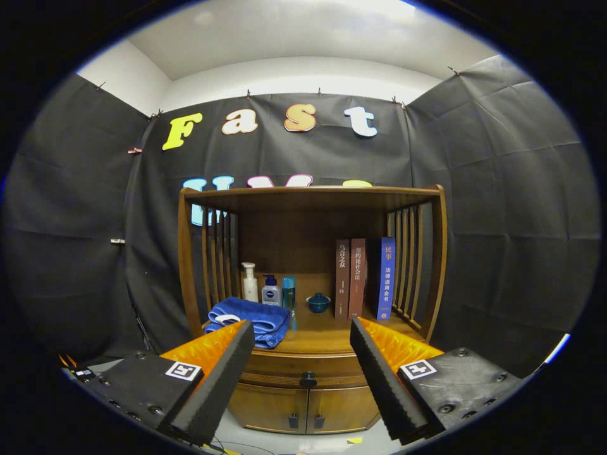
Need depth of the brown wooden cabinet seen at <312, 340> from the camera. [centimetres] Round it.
42 cm.
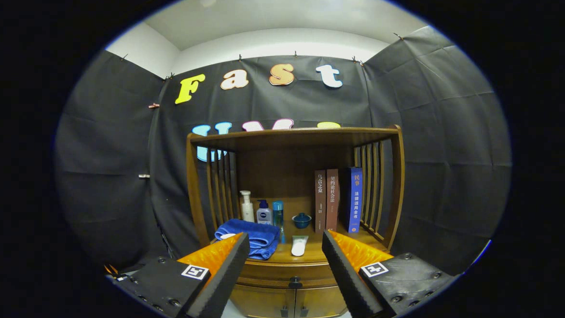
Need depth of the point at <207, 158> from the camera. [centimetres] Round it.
47 cm.
